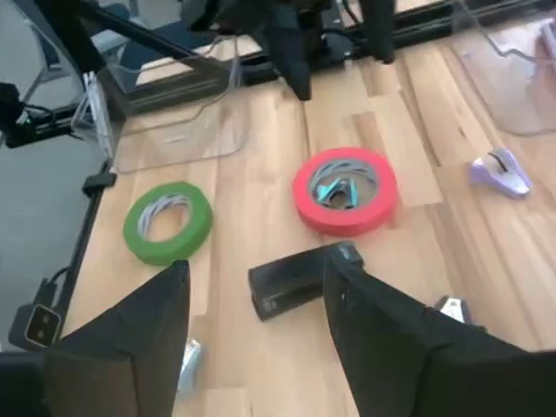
(1) How far must the fingertips go to be at the stapler @ <304, 282>? (in inches) A rough figure will do. Say it as you would aloud.
Solution: Eleven inches
(2) Would you say the lilac remover @ <500, 173> is less than 7.9 inches from the gripper's fingertips? Return a boolean.
Solution: False
